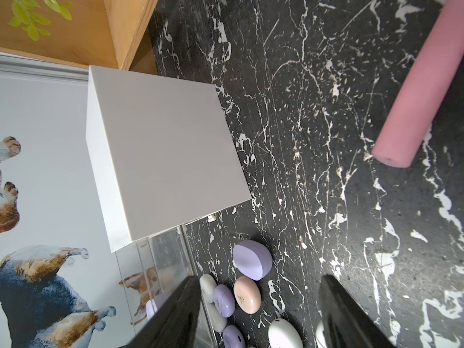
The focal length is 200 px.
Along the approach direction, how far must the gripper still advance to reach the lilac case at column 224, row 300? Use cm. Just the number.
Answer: 15.1
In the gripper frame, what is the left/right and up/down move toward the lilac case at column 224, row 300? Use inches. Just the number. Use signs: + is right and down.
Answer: (-2.5, 9.8)
